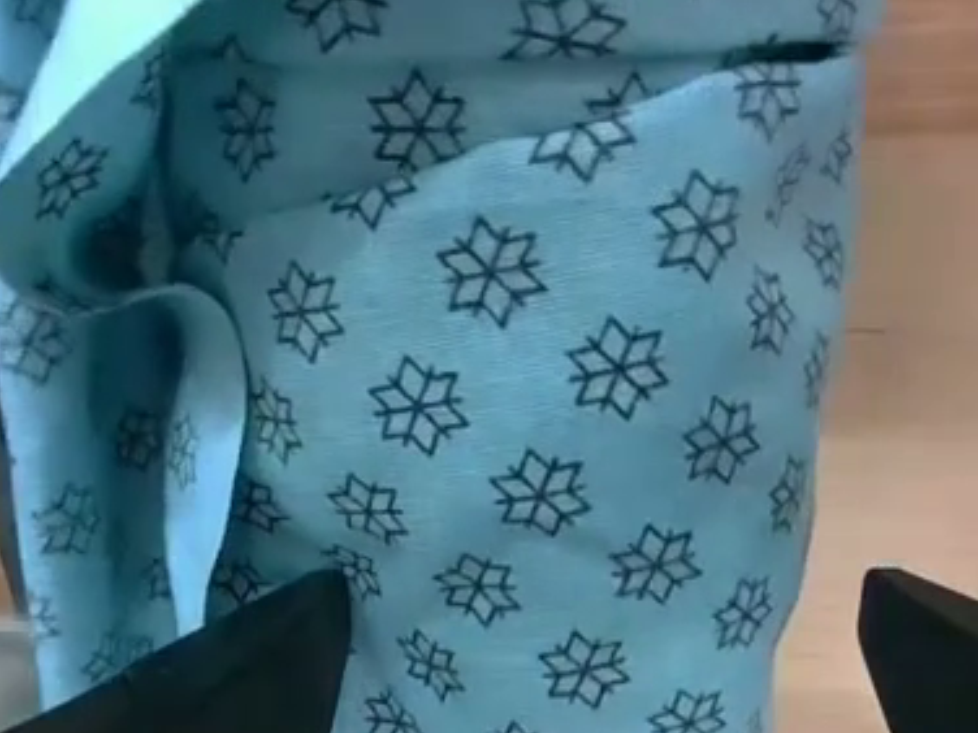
### Tell the distance of the fingers tips to the patterned cloth near (414, 222).
A. 5.3 centimetres B. 18.7 centimetres C. 35.0 centimetres D. 9.9 centimetres
A. 5.3 centimetres

